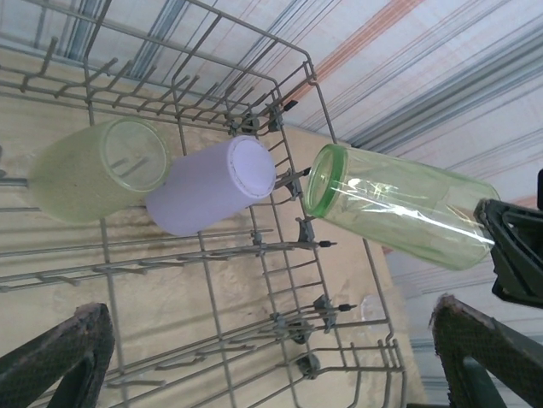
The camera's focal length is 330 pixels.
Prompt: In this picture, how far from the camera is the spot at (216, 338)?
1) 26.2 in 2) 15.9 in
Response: 2

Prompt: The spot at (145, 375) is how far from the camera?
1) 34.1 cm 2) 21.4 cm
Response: 1

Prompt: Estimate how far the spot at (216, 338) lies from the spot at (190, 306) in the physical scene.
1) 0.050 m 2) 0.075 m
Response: 1

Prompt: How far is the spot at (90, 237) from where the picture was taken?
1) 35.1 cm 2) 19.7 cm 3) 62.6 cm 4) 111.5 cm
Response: 1

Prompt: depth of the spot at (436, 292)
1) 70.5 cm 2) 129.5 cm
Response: 1

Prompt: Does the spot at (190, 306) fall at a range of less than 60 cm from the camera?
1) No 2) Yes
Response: 2

